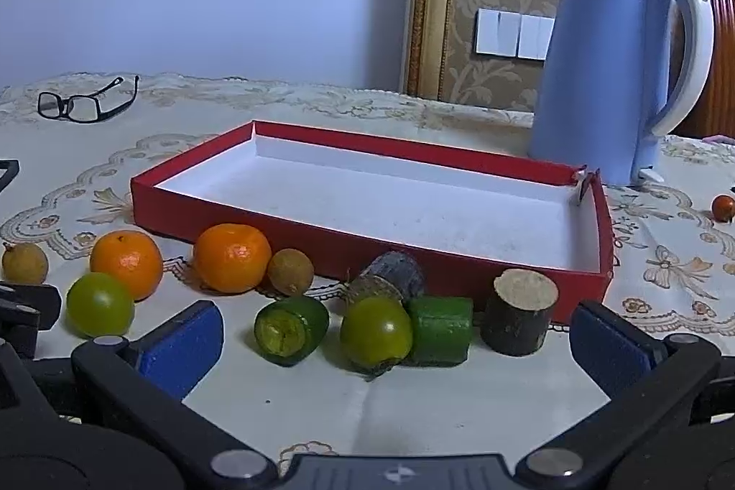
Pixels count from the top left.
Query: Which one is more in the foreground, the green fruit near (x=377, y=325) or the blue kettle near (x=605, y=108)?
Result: green fruit
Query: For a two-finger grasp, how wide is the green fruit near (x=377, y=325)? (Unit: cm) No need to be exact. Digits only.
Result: 3
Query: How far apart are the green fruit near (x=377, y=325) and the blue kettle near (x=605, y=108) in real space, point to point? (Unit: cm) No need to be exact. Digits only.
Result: 37
